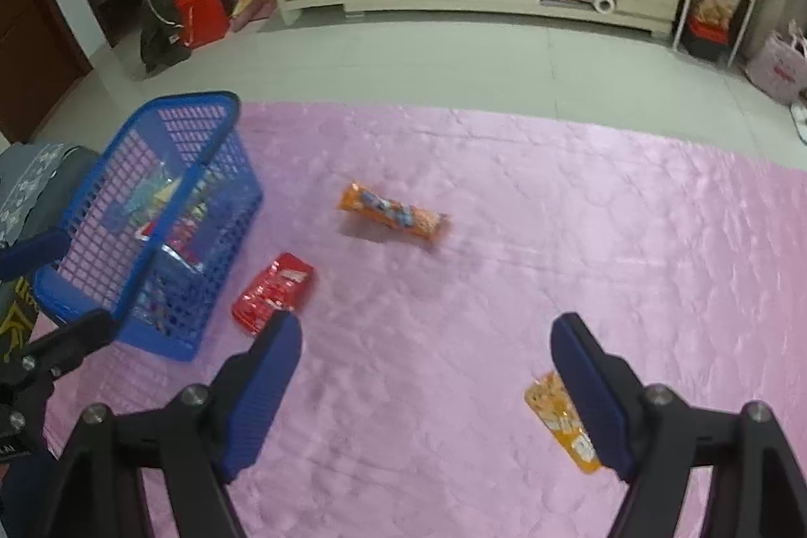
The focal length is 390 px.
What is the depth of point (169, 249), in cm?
25.6
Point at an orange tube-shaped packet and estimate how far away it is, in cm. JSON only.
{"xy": [392, 215], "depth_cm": 34.8}
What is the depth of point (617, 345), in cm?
27.5
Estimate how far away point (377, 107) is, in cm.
46.6
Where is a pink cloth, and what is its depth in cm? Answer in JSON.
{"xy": [550, 239], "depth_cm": 33.8}
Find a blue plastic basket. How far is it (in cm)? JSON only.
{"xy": [102, 296], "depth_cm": 30.7}
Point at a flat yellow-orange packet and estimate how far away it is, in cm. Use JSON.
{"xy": [560, 419], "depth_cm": 24.8}
